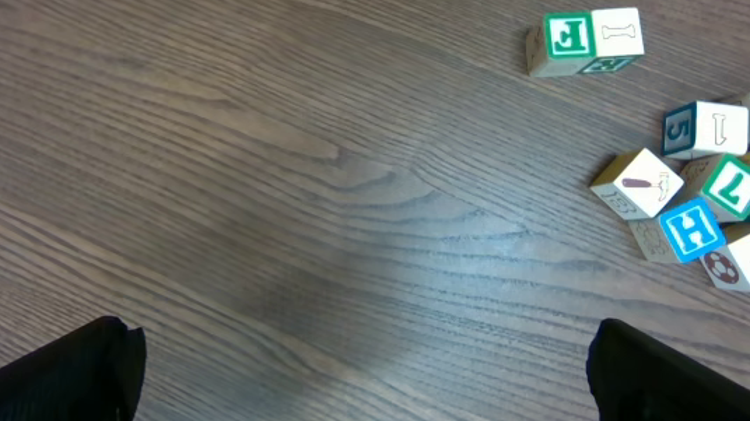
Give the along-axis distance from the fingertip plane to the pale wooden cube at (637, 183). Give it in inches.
Approximately 6.6 inches.
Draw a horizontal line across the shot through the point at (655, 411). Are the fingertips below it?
No.
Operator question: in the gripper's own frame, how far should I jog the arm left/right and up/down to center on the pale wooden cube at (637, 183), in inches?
Right by 6.7 inches, then down by 1.7 inches.
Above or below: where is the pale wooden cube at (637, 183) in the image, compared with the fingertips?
Above.
